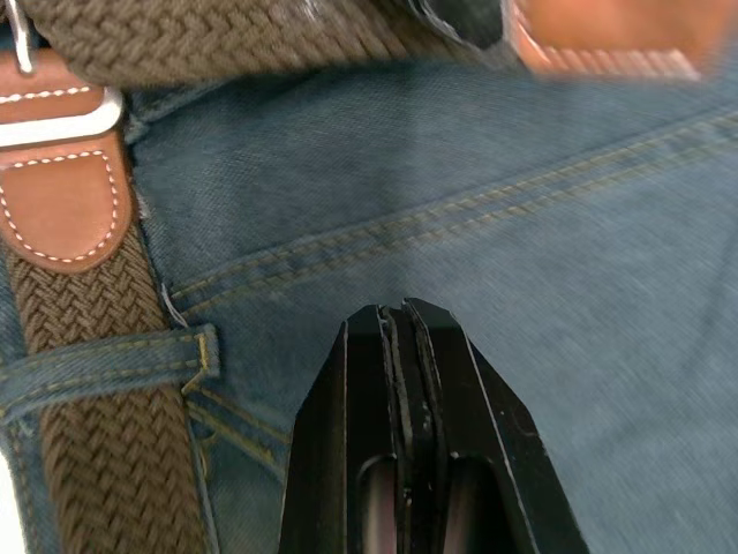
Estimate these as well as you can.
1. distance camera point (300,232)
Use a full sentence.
Point (300,232) has a depth from the camera of 12.8 centimetres.
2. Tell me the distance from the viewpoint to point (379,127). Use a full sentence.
Point (379,127) sits 12.9 centimetres from the camera.
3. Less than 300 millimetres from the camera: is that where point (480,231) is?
yes
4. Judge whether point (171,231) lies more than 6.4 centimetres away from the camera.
yes
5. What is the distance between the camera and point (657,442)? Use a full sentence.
Seen from the camera, point (657,442) lies at a depth of 13.5 centimetres.
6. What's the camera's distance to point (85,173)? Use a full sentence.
Point (85,173) appears at a camera distance of 11.4 centimetres.
